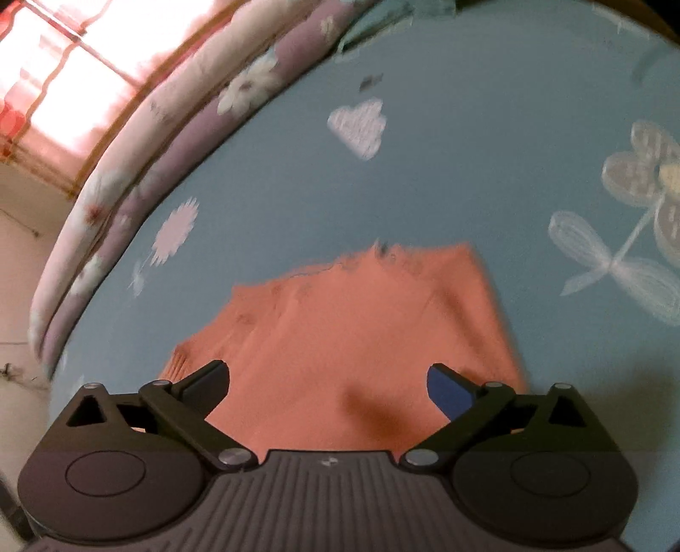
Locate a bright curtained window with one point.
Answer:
(63, 76)

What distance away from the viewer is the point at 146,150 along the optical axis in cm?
57.5

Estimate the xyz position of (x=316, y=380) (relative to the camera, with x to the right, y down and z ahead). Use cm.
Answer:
(-0.9, 6.3, 22.1)

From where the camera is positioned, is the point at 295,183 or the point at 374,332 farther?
the point at 295,183

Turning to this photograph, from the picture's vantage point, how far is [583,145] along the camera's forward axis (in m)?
0.182

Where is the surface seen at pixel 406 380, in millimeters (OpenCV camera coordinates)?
(46, 53, 182)

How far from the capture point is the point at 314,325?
0.244 metres

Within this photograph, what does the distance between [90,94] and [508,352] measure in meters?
2.351

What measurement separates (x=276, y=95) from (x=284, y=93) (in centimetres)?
2.6

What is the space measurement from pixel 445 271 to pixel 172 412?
0.181 meters

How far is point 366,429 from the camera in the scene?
18.3cm

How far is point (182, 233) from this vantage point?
20.22 inches

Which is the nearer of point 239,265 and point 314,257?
point 314,257

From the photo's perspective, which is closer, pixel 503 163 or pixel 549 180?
pixel 549 180

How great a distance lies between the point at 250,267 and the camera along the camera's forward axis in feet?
1.153

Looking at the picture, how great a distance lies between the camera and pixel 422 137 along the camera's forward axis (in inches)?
11.21

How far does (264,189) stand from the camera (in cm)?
40.7

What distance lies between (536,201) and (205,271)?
0.391 meters
